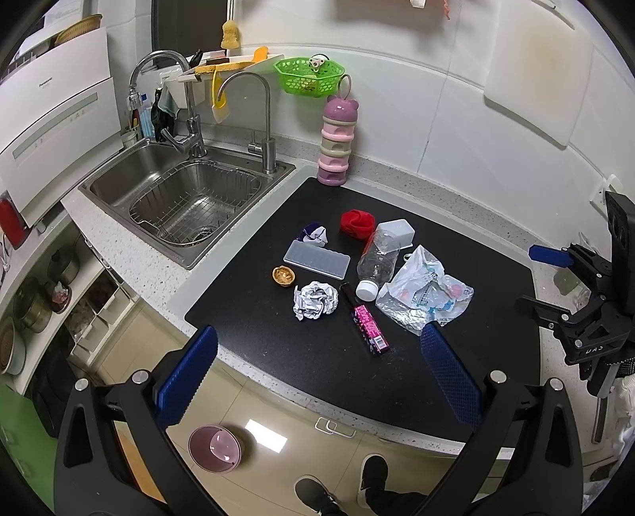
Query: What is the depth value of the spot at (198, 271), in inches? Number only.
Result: 15.5
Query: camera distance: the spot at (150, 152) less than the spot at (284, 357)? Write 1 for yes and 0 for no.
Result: 0
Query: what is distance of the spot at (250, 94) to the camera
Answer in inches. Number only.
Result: 22.9
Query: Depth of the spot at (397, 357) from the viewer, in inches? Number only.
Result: 12.8
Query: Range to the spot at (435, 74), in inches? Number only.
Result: 14.3
